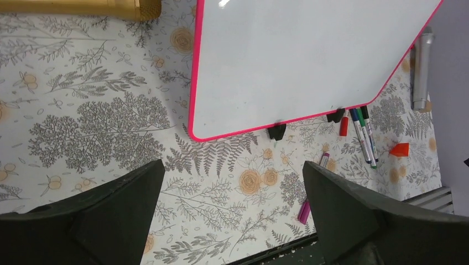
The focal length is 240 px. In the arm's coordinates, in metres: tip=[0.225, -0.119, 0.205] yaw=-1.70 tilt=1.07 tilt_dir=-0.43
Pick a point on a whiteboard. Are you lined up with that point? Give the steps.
Whiteboard: at (297, 59)
Spot straight below the gripper: (165, 164)
Error right in the picture ≈ 0.141 m
Error up in the picture ≈ 0.136 m
Picture right, in the arm's axes = (cos(yaw), sin(yaw)) = (cos(-1.70), sin(-1.70)) = (-0.129, -0.992)
Picture up, in the arm's axes = (-sin(yaw), cos(yaw)) = (0.992, -0.129)
Move = error right * picture right + error up * picture up = 0.141 * (-0.129, -0.992) + 0.136 * (0.992, -0.129) = (0.117, -0.157) m
Goal = tip + move = (0.225, -0.119) + (0.117, -0.157) = (0.342, -0.276) m
Length of the move = sqrt(0.117^2 + (-0.157)^2) = 0.196 m
Lined up (within 0.02 m)? 0.196 >= 0.02, so no
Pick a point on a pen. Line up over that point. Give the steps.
Pen: at (354, 114)
Spot straight below the gripper: (165, 164)
Error right in the picture ≈ 0.392 m
Error up in the picture ≈ 0.106 m
Picture right, in the arm's axes = (cos(yaw), sin(yaw)) = (cos(-1.70), sin(-1.70)) = (-0.129, -0.992)
Picture up, in the arm's axes = (-sin(yaw), cos(yaw)) = (0.992, -0.129)
Move = error right * picture right + error up * picture up = 0.392 * (-0.129, -0.992) + 0.106 * (0.992, -0.129) = (0.055, -0.403) m
Goal = tip + move = (0.225, -0.119) + (0.055, -0.403) = (0.280, -0.522) m
Length of the move = sqrt(0.055^2 + (-0.403)^2) = 0.407 m
Lined up to begin with (within 0.02 m)? 0.407 >= 0.02, so no
